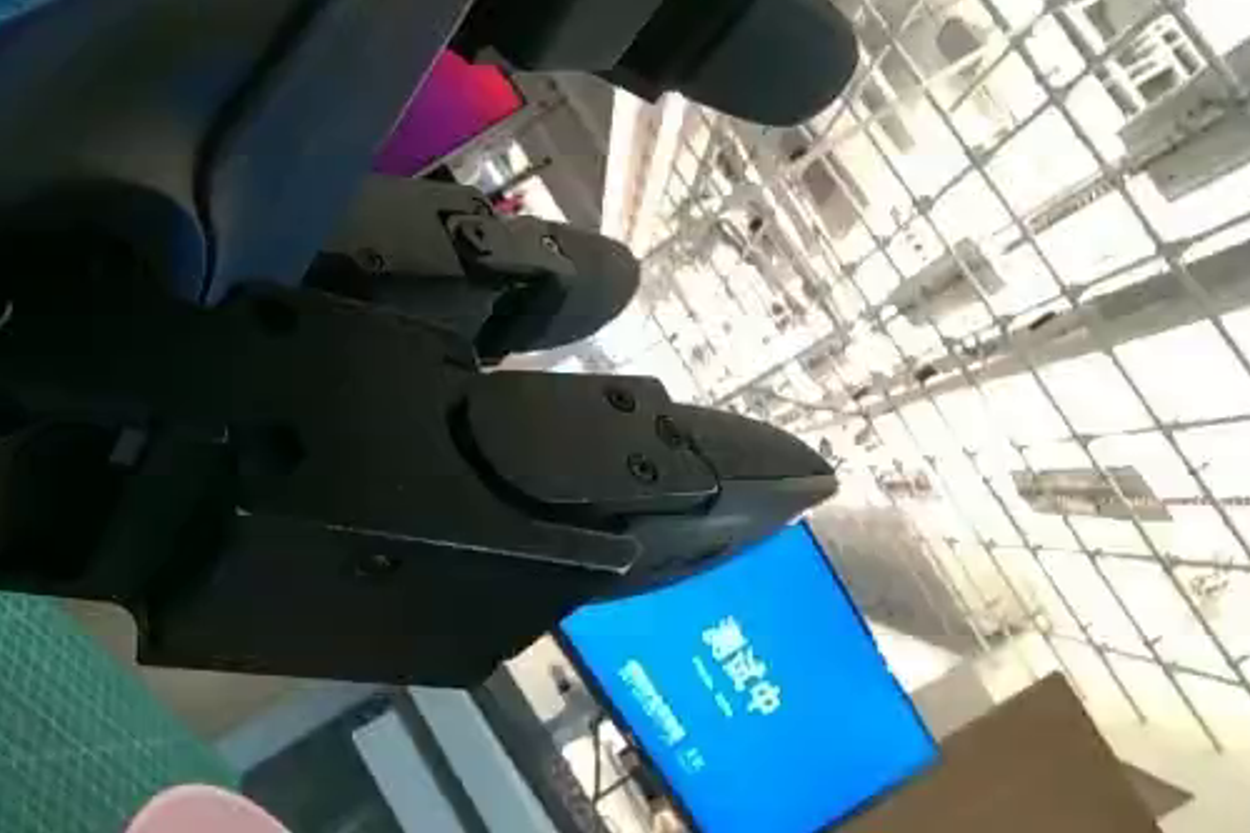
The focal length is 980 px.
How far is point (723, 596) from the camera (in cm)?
123.2
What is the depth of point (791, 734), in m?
1.240
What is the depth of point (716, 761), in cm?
122.0
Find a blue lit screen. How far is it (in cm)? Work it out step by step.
Location: (756, 709)
Endpoints: (645, 757), (860, 620)
Size in the image = sqrt((860 - 645)^2 + (757 - 620)^2) = 255 px
Actual size ≈ 33.2 cm
Depth = focal length * actual size / size in the image = 980 * 33.2 / 255 = 127.6 cm
